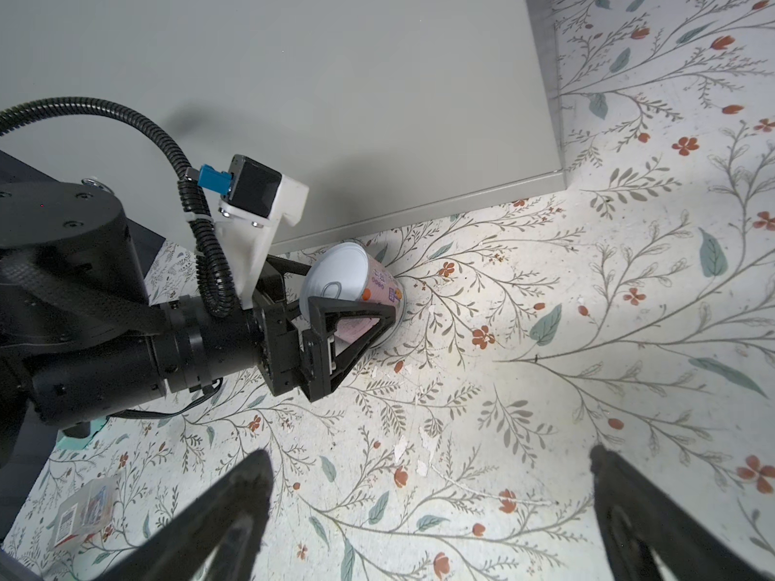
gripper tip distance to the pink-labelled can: 0.214 m
